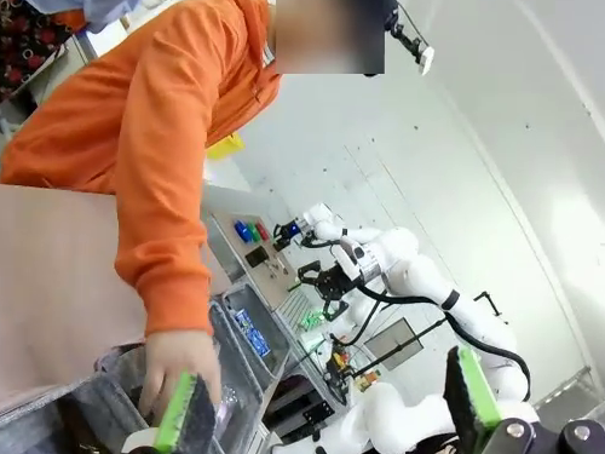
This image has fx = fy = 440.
how far past pixel <188, 76> is pixel <436, 121>, depth-wise
Answer: 8.8 feet.
For this image, determine the depth of pixel <287, 203>.
Answer: 11.2 feet.
How far into the scene is pixel <542, 289>, counting from the camera?
Answer: 10.1 feet.
Guess how far pixel <294, 148> is from the lens.
Answer: 11.2 feet.
How far is pixel <522, 345> to pixel <287, 203>?
Answer: 7.2 feet.
What's the camera depth reading for pixel <522, 345>?
Answer: 10.2 feet.
